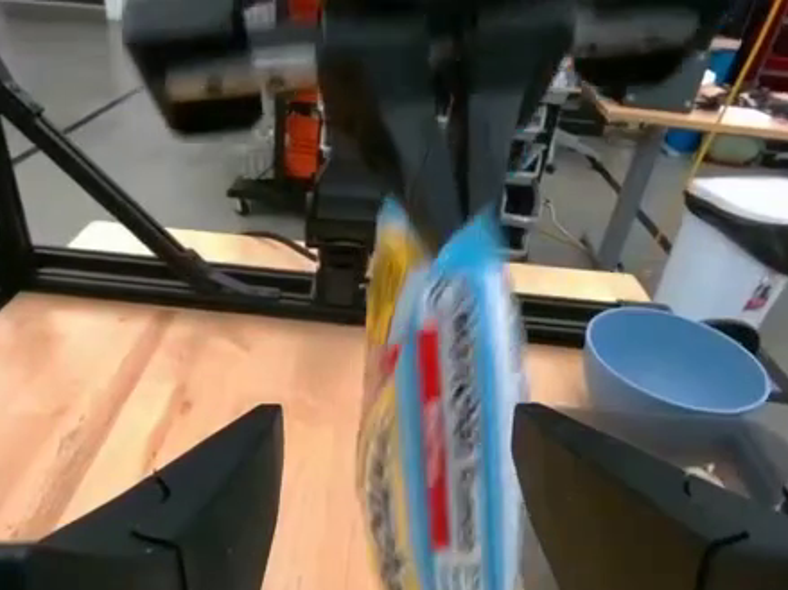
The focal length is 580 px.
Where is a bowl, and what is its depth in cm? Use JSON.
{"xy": [666, 366], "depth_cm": 55.1}
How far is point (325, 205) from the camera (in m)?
0.555
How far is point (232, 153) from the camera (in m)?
3.343
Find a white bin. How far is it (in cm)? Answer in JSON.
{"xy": [758, 223], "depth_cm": 169.8}
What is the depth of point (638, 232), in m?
2.857
